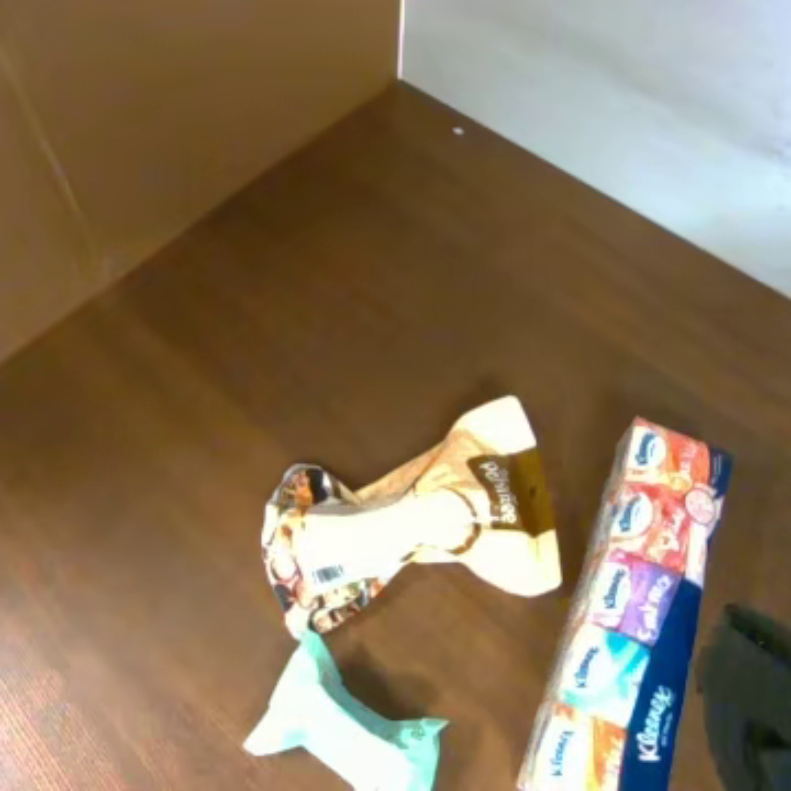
How should the jaws travel relative to themselves to get to the teal packet at 379,750?
right by 1.6 cm, down by 31.0 cm and forward by 22.3 cm
Move the jaws to point at the colourful tissue pack at 611,704: how far each way?
right by 15.8 cm and down by 28.6 cm
left or right of the gripper, the beige snack packet at 455,508?
right
In gripper-forward terms, how far away is the beige snack packet at 455,508 from the tips?
35.9 cm
Work out how far the colourful tissue pack at 611,704 is from the camera's viewpoint.
43.2 cm
